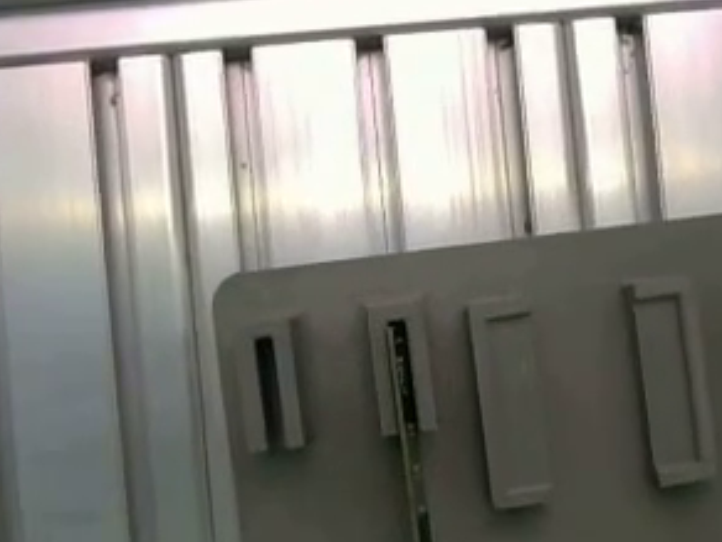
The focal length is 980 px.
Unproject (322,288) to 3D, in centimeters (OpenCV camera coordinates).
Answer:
(-1.1, 0.5, 28.6)

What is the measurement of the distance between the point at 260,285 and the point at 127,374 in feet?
0.161

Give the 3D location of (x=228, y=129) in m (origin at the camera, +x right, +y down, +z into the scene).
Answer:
(-0.040, -0.042, 0.299)

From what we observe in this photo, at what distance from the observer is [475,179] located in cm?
29.5

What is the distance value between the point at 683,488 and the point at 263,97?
0.558 feet

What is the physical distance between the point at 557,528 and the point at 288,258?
11.2cm

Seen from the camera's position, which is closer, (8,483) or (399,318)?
(399,318)

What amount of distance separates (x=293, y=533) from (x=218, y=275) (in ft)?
0.257

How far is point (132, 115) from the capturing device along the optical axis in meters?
0.298

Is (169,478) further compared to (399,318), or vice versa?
(169,478)

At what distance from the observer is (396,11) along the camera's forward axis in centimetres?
29.7

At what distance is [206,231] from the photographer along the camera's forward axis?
29.6 cm

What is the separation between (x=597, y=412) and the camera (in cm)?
28.2

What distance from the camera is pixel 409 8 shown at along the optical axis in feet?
0.976

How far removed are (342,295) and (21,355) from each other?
3.83 inches

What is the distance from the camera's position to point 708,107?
0.294 m

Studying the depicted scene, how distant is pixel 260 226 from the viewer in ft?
0.974

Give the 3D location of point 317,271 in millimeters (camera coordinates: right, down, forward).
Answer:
(-12, 0, 287)

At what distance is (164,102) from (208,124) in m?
0.015

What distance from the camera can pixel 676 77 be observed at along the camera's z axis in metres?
0.295

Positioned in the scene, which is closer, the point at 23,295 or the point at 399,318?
the point at 399,318
